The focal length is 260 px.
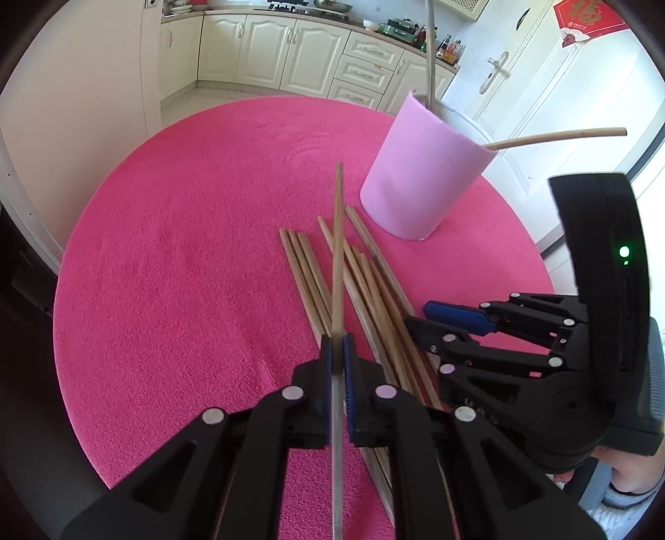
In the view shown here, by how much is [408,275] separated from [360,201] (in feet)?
0.278

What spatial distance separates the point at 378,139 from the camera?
1.027 ft

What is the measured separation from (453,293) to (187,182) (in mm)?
259

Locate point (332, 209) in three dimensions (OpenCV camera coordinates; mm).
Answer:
(-2, -61, 219)

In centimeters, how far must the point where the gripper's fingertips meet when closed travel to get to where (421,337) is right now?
6.5

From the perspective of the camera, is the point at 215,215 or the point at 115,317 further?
the point at 215,215

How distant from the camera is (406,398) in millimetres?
70

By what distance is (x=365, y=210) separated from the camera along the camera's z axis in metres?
0.232

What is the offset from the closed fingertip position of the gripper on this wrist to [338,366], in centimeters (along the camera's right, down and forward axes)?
(0.2, 0.3, -2.1)

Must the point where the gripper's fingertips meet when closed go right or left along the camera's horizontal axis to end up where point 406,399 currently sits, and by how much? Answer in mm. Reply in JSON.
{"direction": "right", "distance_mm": 22}

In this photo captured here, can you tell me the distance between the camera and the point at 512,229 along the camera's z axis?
318mm

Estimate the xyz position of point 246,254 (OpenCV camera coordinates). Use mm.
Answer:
(-63, -18, 174)

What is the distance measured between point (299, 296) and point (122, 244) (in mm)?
147

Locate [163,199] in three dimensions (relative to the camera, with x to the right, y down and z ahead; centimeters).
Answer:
(-14.5, -6.8, 17.5)

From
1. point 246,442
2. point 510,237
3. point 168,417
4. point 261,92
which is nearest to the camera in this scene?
point 246,442

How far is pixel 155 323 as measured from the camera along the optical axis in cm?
13.2

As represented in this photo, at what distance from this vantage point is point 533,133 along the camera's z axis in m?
0.456

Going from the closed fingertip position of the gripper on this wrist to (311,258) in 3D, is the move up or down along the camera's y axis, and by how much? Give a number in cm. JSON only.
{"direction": "up", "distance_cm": 5.0}

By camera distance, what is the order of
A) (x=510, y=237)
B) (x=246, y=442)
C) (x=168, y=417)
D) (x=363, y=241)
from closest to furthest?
(x=246, y=442)
(x=168, y=417)
(x=363, y=241)
(x=510, y=237)

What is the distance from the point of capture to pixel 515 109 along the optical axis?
20.90 inches

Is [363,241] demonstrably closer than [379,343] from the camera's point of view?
No

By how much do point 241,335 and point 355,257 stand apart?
0.104 metres

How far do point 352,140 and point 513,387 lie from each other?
30.7 cm

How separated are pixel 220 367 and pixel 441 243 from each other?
8.77 inches

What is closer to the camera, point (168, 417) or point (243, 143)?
point (168, 417)

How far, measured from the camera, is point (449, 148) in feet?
0.483

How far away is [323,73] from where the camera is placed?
1.507 m
